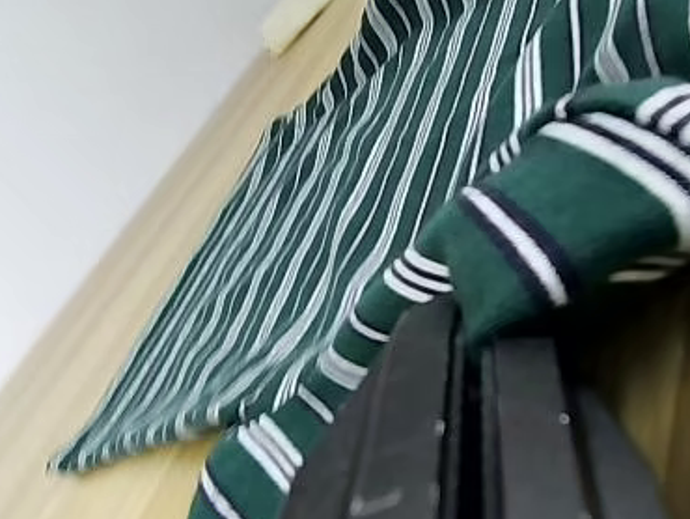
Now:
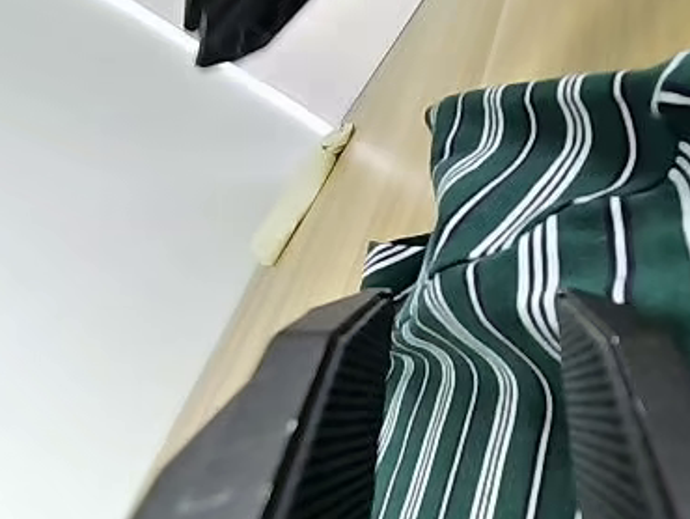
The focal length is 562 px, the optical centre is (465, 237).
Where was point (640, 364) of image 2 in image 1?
on the gripper
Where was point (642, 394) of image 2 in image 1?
on the gripper
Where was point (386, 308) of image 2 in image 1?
on the gripper
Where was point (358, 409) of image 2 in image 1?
on the gripper
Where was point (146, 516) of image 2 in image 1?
on the gripper
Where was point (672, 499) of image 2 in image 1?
on the gripper
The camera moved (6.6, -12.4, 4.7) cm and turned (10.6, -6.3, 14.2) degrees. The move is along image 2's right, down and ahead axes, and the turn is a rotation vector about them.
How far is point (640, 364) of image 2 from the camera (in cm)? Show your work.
Same point in image 1: it moves with the camera, so can't triangulate
Depth ≈ 6.6 cm
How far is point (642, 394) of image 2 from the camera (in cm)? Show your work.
Same point in image 1: it moves with the camera, so can't triangulate
Depth ≈ 6.2 cm
